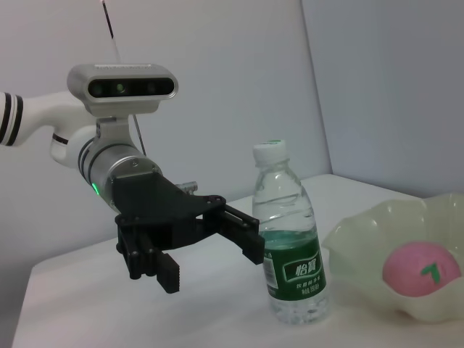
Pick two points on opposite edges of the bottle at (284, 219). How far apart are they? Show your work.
True size ≈ 17.8 cm
Edges: (269, 140), (304, 323)
Size in pixels = √((304 - 269)² + (323 - 140)²) = 186 px
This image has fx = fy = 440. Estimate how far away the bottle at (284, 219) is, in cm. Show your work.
Depth = focal length × true size / size in pixels = 440 × 17.8 / 186 = 42.1 cm
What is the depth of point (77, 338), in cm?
49.5
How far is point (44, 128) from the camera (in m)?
0.76
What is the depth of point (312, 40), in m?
0.86
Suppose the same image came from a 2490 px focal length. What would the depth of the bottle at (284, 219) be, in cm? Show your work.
Depth = focal length × true size / size in pixels = 2490 × 17.8 / 186 = 238.3 cm
